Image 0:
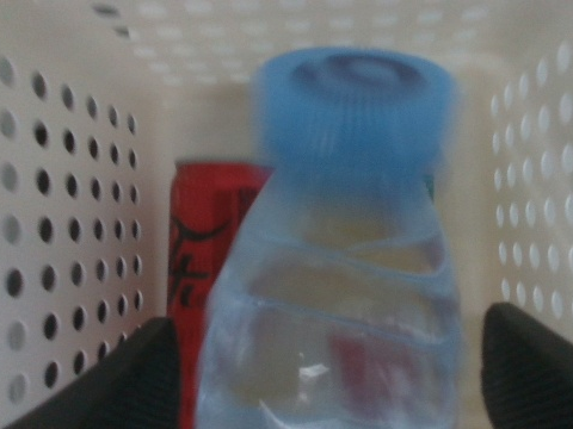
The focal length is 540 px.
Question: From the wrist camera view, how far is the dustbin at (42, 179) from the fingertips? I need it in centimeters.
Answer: Approx. 12 cm.

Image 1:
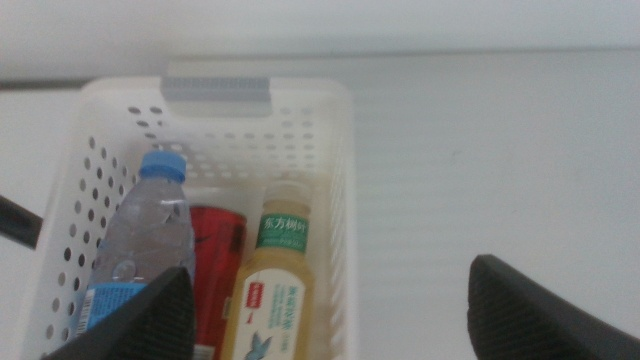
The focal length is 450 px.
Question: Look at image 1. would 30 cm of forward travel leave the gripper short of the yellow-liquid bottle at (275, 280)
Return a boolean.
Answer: False

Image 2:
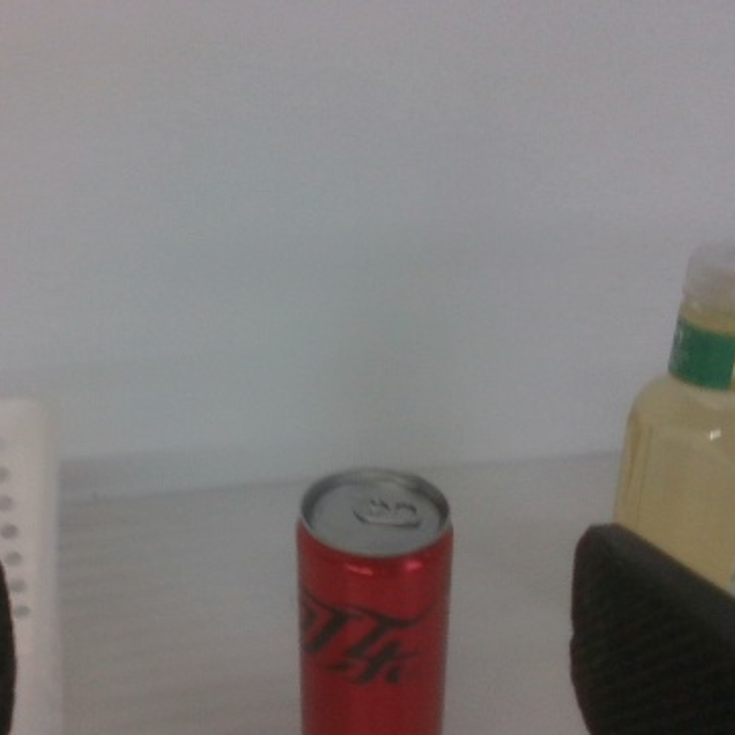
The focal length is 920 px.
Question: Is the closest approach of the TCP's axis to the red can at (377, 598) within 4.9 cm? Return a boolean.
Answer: False

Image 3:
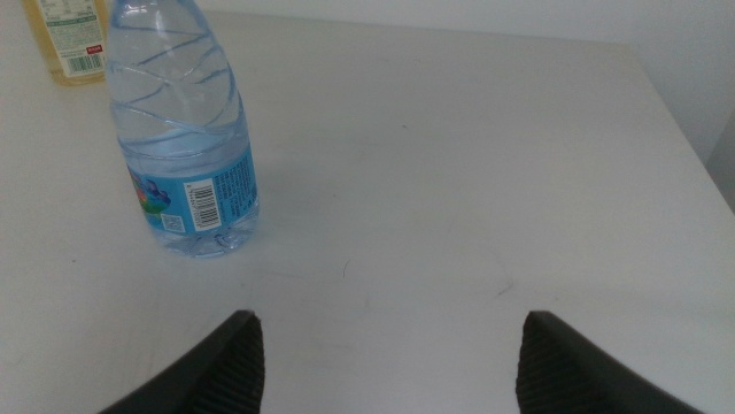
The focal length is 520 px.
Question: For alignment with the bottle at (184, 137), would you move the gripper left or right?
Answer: Left.

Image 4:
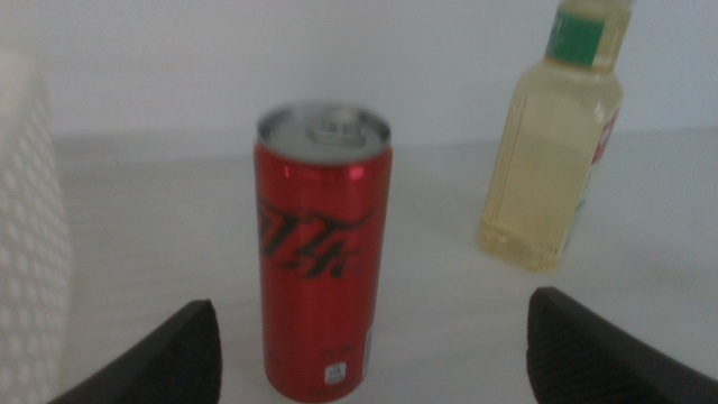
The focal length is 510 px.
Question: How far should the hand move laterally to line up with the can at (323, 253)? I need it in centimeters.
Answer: Left by 2 cm.

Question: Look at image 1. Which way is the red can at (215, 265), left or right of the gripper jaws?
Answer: Left.

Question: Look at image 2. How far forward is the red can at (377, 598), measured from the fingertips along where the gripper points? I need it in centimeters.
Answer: Approx. 16 cm.

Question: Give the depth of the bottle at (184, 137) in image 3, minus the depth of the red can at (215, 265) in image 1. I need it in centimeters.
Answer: -9 cm.

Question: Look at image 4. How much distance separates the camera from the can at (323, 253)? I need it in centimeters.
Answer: Approx. 20 cm.

